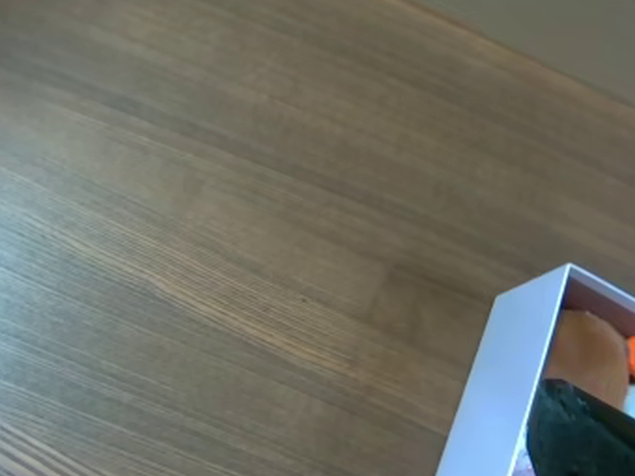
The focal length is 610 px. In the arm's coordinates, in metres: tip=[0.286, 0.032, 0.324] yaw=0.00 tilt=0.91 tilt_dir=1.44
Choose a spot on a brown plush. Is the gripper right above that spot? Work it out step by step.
Brown plush: at (589, 351)
Where the gripper would land: (151, 465)
Gap right in the picture ≈ 0.275 m
Gap up in the picture ≈ 0.068 m
Picture right, in the arm's axes = (cos(yaw), sin(yaw)) = (cos(0.00), sin(0.00)) = (1.000, 0.000)
Picture up, in the arm's axes = (-sin(yaw), cos(yaw)) = (0.000, 1.000)
Move = gap right · picture right + gap up · picture up = 0.275 · (1.000, 0.000) + 0.068 · (0.000, 1.000) = (0.275, 0.068) m
Goal = tip + move = (0.286, 0.032) + (0.275, 0.068) = (0.561, 0.100) m
Distance to move = √(0.275² + 0.068²) = 0.283 m
Lined up (within 0.02 m)? 0.283 ≥ 0.02, so no
